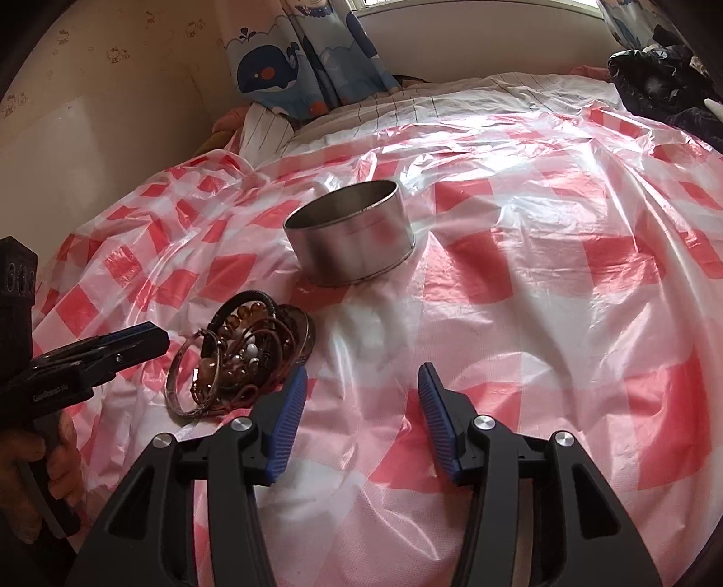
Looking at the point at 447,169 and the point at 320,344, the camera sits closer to the point at 320,344.
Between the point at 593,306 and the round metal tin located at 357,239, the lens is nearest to the point at 593,306.
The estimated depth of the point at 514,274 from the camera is 14.8cm.
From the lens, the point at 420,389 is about 11.4cm away.
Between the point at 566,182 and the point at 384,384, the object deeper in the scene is the point at 566,182.
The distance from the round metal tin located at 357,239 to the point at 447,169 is 18.1cm.
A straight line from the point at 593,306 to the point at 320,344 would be 16.5cm long.
